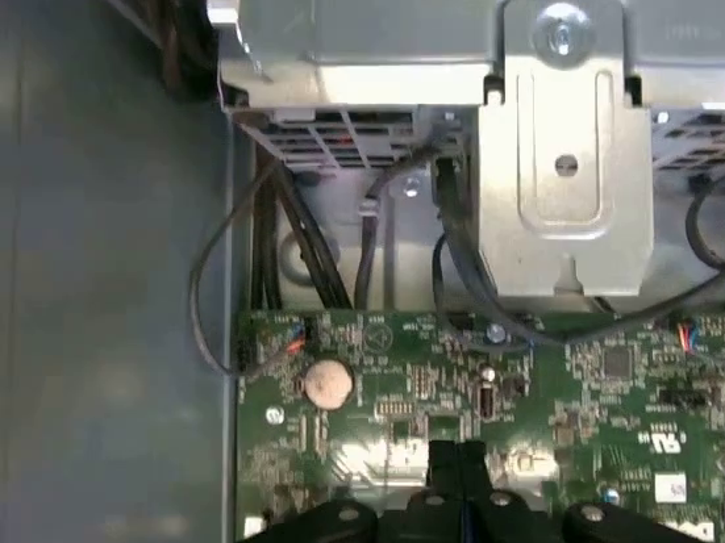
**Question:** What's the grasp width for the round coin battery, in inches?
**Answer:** About 0.8 in

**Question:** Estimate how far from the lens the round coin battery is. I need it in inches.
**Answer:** About 8.5 in

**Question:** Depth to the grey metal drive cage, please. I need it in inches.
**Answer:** About 5.7 in

